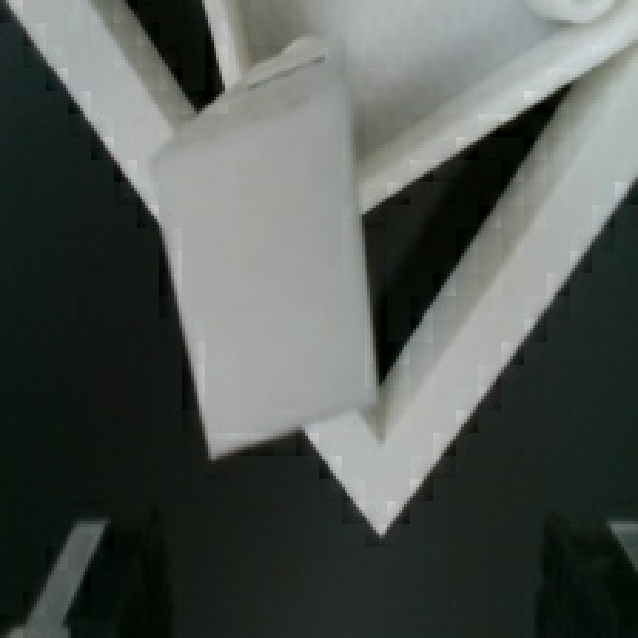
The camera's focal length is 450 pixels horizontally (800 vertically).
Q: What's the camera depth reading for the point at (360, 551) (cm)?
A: 24.4
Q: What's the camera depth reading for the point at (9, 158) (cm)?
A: 20.3
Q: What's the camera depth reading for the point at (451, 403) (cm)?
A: 19.2
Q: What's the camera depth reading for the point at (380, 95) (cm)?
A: 18.8
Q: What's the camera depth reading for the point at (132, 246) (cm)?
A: 21.0
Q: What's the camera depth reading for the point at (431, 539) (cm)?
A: 24.2
